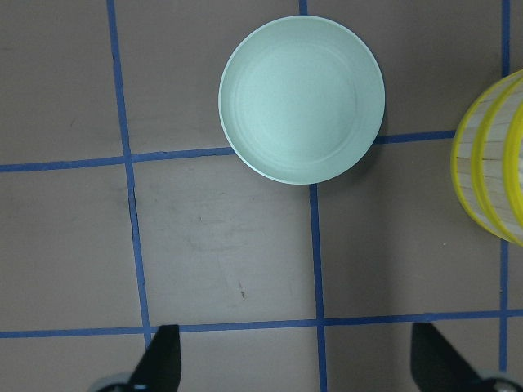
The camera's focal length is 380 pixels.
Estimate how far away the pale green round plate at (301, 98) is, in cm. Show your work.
Actual span ≈ 19.8 cm
Edge pixels: (218, 100), (384, 100)
Span in pixels = 384 - 218 = 166 px
Depth = focal length · actual span / span in pixels = 380 · 19.8 / 166 = 45.3 cm
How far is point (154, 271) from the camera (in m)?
0.52
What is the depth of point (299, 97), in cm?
47.6
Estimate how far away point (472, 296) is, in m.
0.50
